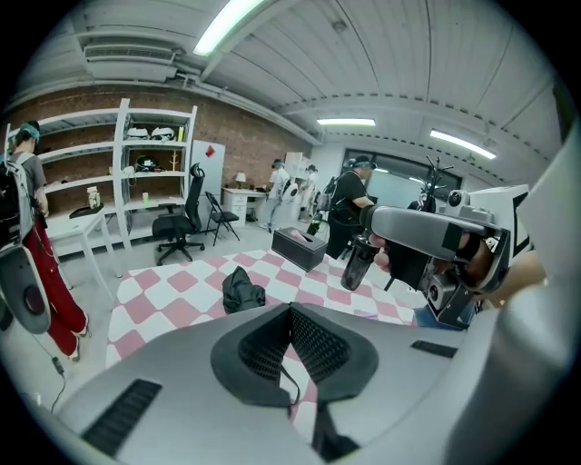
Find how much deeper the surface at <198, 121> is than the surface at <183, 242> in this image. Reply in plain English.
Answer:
by 0.30 m
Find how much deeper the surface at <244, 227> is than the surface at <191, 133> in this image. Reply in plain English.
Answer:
by 1.43 m
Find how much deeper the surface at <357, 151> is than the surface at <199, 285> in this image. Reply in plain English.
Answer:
by 3.38 m
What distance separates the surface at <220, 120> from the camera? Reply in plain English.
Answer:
2.12 m.
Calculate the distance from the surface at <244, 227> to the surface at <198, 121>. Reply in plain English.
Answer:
Straight line: 2.34 m.
